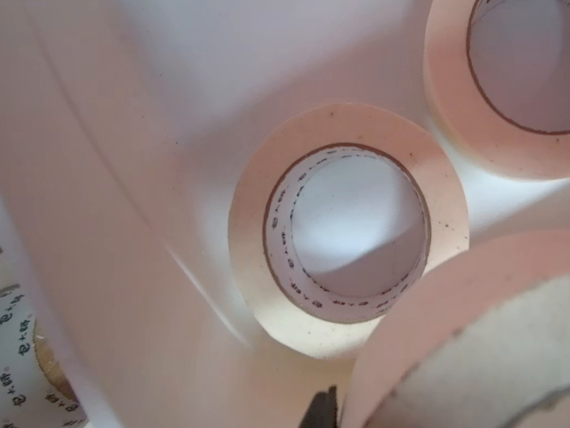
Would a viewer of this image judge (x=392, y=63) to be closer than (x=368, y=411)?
No

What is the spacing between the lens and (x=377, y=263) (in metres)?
0.187

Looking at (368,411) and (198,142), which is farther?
(198,142)

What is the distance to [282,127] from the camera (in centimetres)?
16.3

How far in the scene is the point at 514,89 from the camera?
0.154 m

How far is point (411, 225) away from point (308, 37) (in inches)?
4.18

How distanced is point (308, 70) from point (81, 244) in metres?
0.123

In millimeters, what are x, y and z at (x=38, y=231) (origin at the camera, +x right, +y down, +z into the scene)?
(-85, 6, 160)

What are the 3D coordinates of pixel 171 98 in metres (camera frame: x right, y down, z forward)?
(-0.057, -0.059, 0.218)

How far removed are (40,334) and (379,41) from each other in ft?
0.854

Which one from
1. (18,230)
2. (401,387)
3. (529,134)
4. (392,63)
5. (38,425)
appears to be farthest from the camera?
(38,425)

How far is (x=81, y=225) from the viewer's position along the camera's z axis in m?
0.176

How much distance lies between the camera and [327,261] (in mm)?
194

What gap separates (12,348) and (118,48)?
0.568 ft

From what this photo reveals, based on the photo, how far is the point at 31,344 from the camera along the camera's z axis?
27.0 centimetres

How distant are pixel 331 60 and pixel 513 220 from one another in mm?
122

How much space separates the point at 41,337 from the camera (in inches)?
10.68

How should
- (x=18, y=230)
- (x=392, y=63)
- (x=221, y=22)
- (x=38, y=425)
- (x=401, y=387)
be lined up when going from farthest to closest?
(x=38, y=425)
(x=221, y=22)
(x=392, y=63)
(x=18, y=230)
(x=401, y=387)

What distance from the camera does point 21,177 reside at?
16.5cm

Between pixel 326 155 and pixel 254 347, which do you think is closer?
pixel 326 155

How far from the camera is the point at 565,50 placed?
0.478 feet

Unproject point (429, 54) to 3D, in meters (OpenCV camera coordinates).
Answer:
(0.061, -0.063, 0.143)
